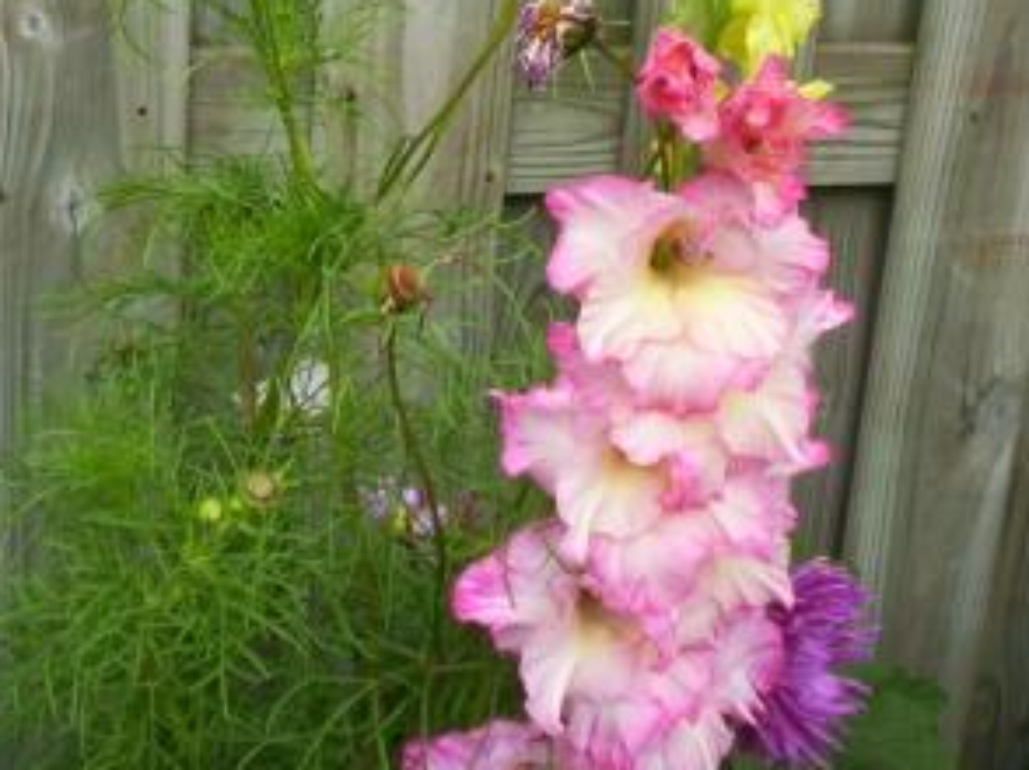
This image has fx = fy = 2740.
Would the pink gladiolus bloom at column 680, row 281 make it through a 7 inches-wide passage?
Yes
